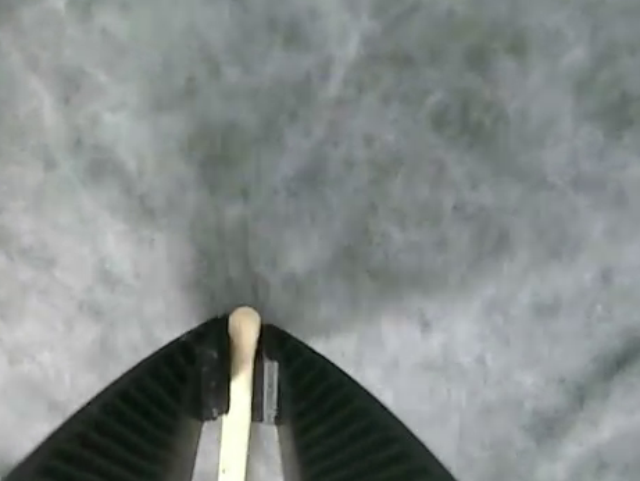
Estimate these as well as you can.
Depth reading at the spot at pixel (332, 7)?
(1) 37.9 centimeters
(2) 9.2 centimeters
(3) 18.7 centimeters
(2)
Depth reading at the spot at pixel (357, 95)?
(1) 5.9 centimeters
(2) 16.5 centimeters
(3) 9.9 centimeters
(3)
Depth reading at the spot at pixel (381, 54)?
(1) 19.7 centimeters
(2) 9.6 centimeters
(2)
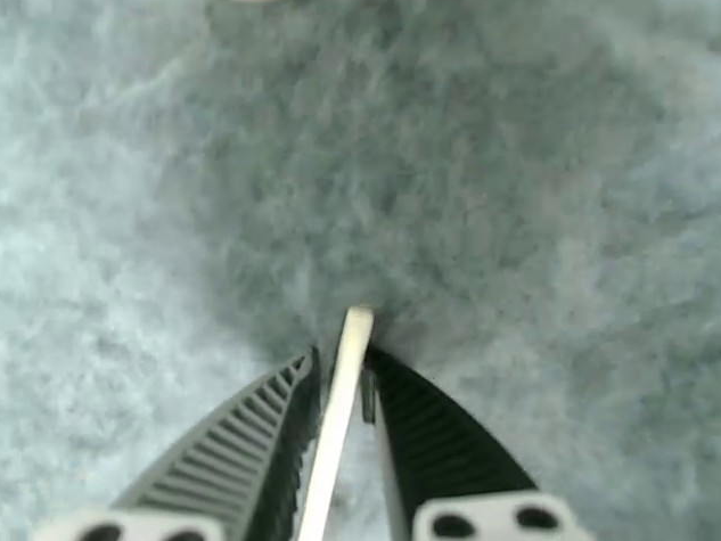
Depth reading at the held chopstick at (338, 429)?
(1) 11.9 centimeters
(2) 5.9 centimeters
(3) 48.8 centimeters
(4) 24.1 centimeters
(1)
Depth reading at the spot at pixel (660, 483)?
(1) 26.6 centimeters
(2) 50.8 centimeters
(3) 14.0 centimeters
(3)
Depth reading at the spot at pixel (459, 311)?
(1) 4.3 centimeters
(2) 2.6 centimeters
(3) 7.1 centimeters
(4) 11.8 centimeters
(4)
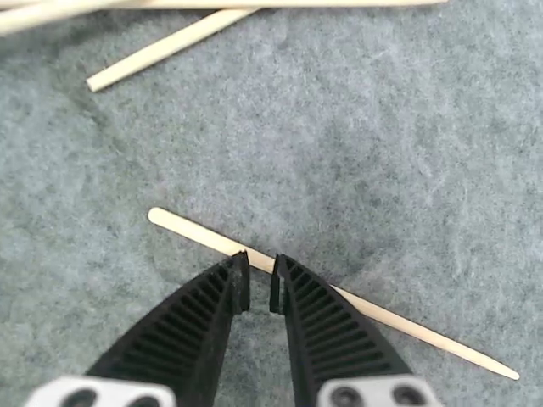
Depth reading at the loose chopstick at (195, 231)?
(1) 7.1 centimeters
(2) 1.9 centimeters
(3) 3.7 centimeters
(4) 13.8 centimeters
(4)
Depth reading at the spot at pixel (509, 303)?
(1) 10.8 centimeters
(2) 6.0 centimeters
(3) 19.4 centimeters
(3)
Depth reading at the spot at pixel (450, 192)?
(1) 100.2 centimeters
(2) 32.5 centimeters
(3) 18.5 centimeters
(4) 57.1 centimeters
(3)
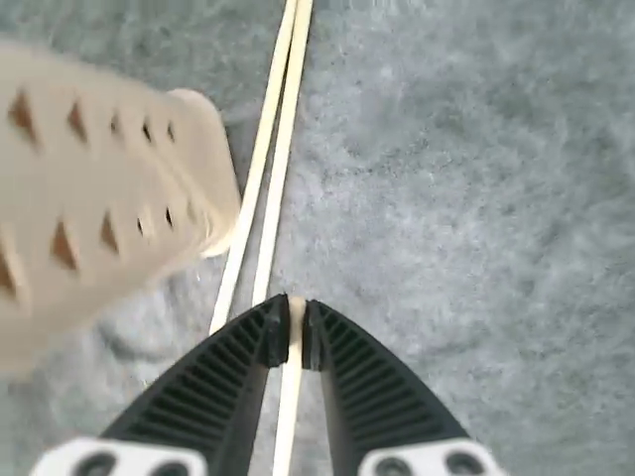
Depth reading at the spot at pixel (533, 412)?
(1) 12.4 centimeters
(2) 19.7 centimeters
(2)
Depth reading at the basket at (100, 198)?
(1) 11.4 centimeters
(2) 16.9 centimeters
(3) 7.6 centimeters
(1)
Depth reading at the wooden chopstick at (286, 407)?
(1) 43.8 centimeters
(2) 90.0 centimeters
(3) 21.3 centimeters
(3)
